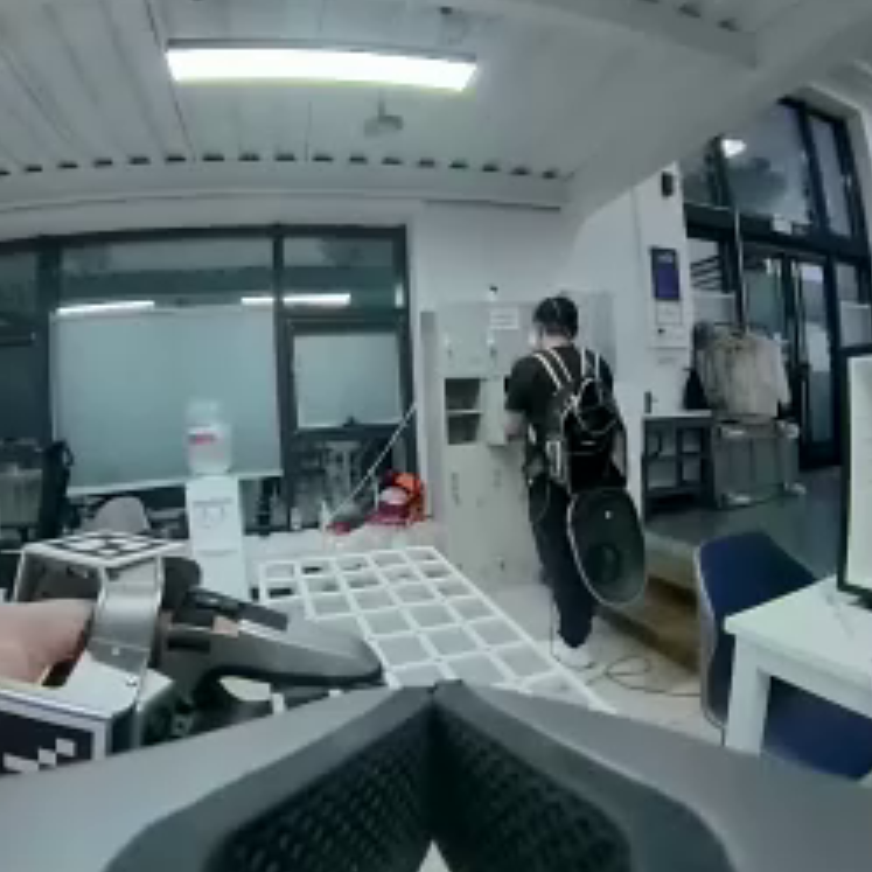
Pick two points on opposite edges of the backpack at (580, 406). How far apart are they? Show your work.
Physical size ≈ 48.4 cm
Edge pixels: (577, 350), (584, 473)
Apparent size = √((584 - 577)² + (473 - 350)²) = 123 px
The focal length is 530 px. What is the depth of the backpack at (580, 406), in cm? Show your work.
Depth = focal length × physical size / apparent size = 530 × 48.4 / 123 = 208.6 cm
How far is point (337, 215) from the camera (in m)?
3.468
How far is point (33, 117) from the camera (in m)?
2.135
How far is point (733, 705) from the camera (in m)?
0.838
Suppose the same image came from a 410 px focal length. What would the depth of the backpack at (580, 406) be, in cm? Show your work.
Depth = focal length × physical size / apparent size = 410 × 48.4 / 123 = 161.3 cm
